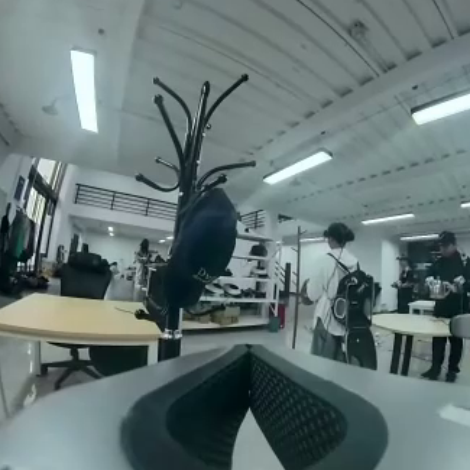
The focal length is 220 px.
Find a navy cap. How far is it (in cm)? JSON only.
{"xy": [206, 240], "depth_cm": 43.6}
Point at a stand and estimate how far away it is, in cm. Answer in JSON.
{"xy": [188, 187], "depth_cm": 56.1}
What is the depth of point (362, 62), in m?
1.37
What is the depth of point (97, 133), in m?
2.54
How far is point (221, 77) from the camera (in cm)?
173.2
